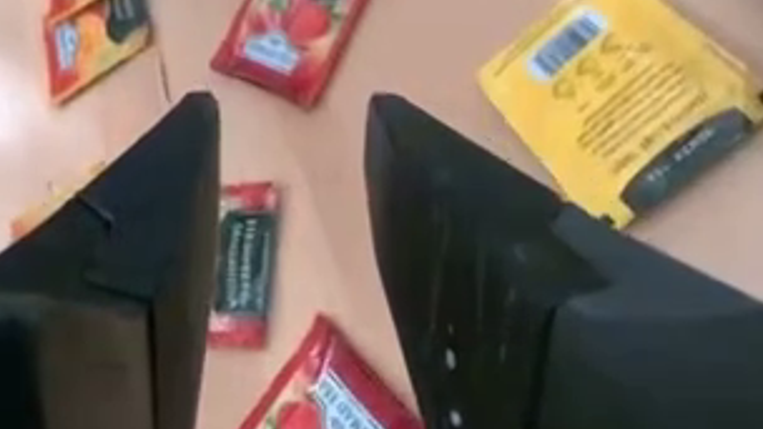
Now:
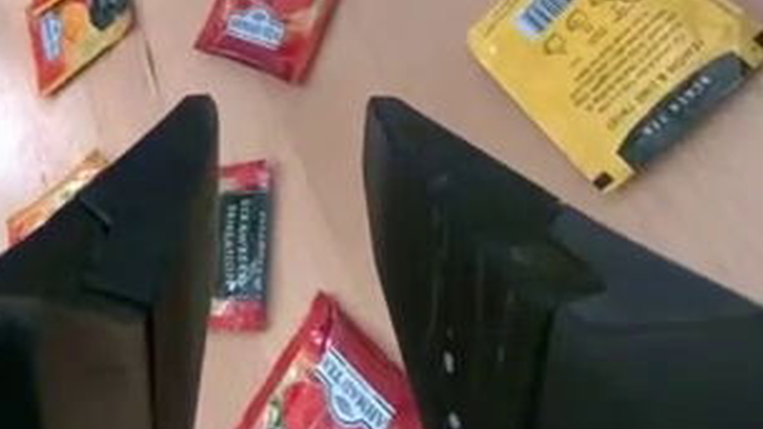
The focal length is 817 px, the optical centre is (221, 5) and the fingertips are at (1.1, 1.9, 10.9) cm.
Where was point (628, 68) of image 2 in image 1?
[634, 116]
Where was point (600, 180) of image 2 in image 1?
[602, 220]
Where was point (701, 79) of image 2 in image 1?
[704, 131]
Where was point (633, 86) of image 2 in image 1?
[638, 133]
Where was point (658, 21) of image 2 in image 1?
[666, 72]
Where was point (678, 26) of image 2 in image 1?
[685, 79]
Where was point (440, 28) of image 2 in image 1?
[452, 65]
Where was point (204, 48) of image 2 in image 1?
[219, 69]
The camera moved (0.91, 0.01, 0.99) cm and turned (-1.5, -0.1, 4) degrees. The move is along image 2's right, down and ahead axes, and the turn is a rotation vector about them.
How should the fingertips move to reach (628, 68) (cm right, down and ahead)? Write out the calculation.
In image 1: (634, 116)
Lens distortion: small
Corrected for the turn = (634, 116) rotated by (1.5, 0.1, -4) degrees = (641, 65)
Shift in x = 641 − 628 = 13 px
Pixels from centre = 641 − 221 = 420 px
Depth = (focal length × move right − pixels from centre × move ahead) ÷ shift = (817 × 0.91 − 420 × 0.99) ÷ 13 = (743.47 − 415.8) ÷ 13 = 327.67 ÷ 13 = 25.2 cm
Right of the camera ≈ 12.7 cm
Down from the camera ≈ 2.0 cm
From the fingertips = (right, down, depth) − fingertips = (12.7, 2.0, 25.2) − (1.1, 1.9, 10.9) = (11.6, 0.1, 14.3) cm
Between the fingers? no
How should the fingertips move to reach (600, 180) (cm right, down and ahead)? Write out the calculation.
In image 1: (602, 220)
Lens distortion: small
Corrected for the turn = (602, 220) rotated by (1.5, 0.1, -4) degrees = (615, 171)
Shift in x = 615 − 600 = 15 px
Pixels from centre = 615 − 221 = 394 px
Depth = (focal length × move right − pixels from centre × move ahead) ÷ shift = (817 × 0.91 − 394 × 0.99) ÷ 15 = (743.47 − 390.06) ÷ 15 = 353.41 ÷ 15 = 23.6 cm
Right of the camera = (x − centre x) × depth ÷ focal length = (600 − 221) × 23.6 ÷ 817 = 10.9 cm
Down from the camera = (y − centre y) × depth ÷ focal length = (180 − 5) × 23.6 ÷ 817 = 5.1 cm
From the fingertips = (right, down, depth) − fingertips = (10.9, 5.1, 23.6) − (1.1, 1.9, 10.9) = (9.8, 3.2, 12.7) cm
Between the fingers? no
